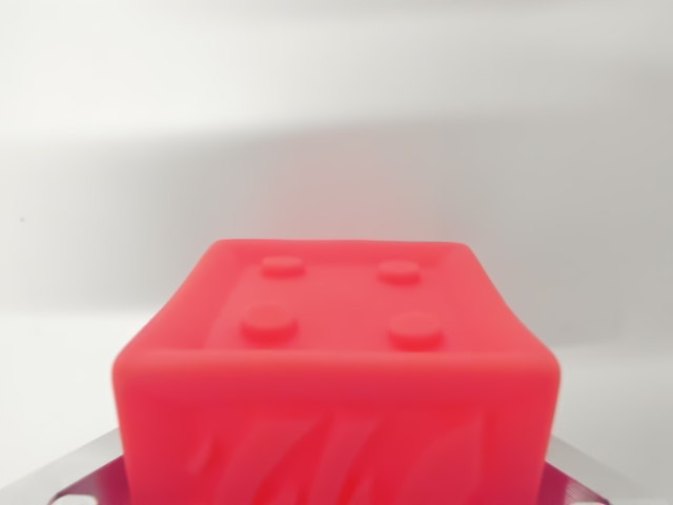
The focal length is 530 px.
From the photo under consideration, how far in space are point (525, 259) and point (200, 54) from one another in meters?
0.10

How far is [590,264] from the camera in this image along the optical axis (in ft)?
0.47

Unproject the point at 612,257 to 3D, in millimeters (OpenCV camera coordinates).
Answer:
(71, 1, 143)

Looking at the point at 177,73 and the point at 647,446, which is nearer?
the point at 177,73

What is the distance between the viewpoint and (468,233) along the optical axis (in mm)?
142

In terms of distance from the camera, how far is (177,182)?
13.9 centimetres

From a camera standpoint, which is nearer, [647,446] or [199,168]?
[199,168]

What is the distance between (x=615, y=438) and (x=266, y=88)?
0.14 m

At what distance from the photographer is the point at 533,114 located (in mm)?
133

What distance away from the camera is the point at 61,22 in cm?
12.8

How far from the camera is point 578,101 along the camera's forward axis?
0.432 feet

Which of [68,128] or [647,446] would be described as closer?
[68,128]

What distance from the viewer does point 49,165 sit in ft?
0.45

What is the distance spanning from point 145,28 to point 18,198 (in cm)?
5.6

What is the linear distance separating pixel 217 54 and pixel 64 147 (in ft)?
0.15

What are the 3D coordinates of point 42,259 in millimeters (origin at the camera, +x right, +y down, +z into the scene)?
(-82, 1, 146)

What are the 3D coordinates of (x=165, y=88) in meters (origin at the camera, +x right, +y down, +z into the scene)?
(-0.044, -0.041, 0.132)

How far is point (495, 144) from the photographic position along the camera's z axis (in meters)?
0.14

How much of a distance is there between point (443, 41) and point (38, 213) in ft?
0.37

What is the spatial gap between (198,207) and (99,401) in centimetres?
6.7

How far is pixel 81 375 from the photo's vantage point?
0.16 meters
